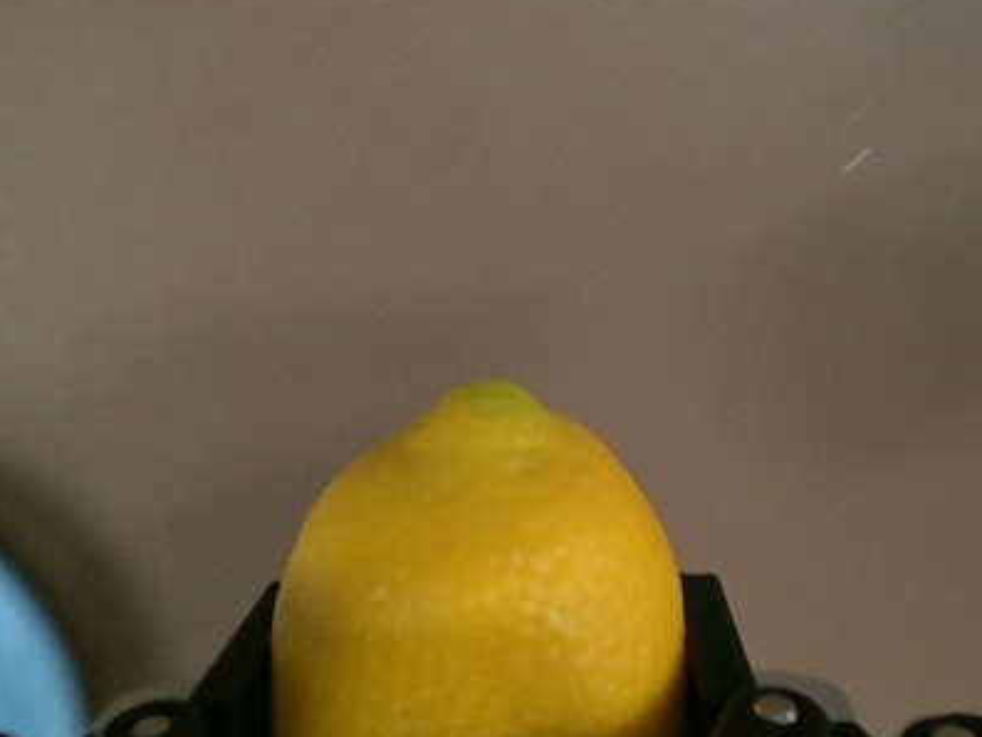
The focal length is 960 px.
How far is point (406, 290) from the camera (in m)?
0.311
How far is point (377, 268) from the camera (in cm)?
30.9
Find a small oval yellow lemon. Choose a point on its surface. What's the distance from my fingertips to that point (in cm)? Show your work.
Where the fingertips would meet: pixel (492, 616), depth: about 16.4 cm
Small oval yellow lemon: pixel (476, 636), depth: about 11.5 cm
Ahead = object depth - fingertip depth = 11.5 - 16.4 = -4.9 cm
Right of the fingertips: about 0.1 cm
Down from the fingertips: about -1.5 cm
Total distance = sqrt(ahead^2 + right^2 + down^2) = sqrt((-4.9)^2 + 0.1^2 + (-1.5)^2) = 5.1 cm
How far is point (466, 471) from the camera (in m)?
0.129
